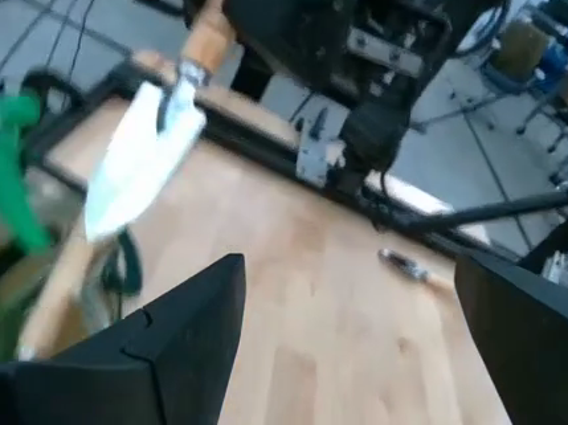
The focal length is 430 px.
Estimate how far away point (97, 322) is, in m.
0.227
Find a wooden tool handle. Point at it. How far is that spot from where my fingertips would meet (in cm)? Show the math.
Where the fingertips would meet: at (347, 266), depth ≈ 11.0 cm
Wooden tool handle: at (64, 283), depth ≈ 22.6 cm
Ahead = object depth − fingertip depth = 22.6 − 11.0 = 11.6 cm
Right of the fingertips ≈ -14.0 cm
Down from the fingertips ≈ 3.0 cm
Straight-line distance = √(ahead² + right² + down²) = √(11.6² + (-14.0)² + 3.0²) = 18.4 cm
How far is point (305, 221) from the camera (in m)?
0.601
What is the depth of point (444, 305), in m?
0.616
